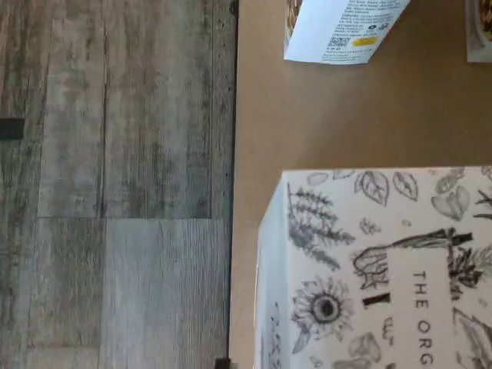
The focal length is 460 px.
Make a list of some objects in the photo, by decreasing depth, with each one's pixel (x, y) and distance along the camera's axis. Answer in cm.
white food carton: [330, 31], 27.1 cm
white printed box: [359, 268], 11.4 cm

